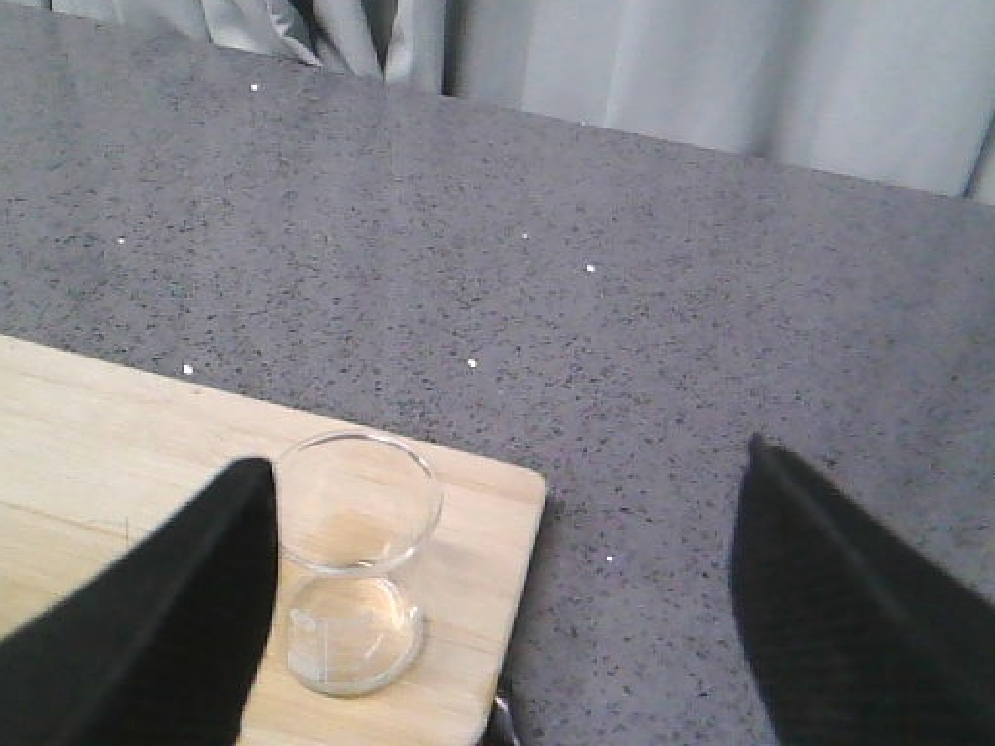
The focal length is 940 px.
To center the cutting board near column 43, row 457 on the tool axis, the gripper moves 0.163 m left and 0.108 m down.
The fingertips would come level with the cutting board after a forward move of 0.189 m.
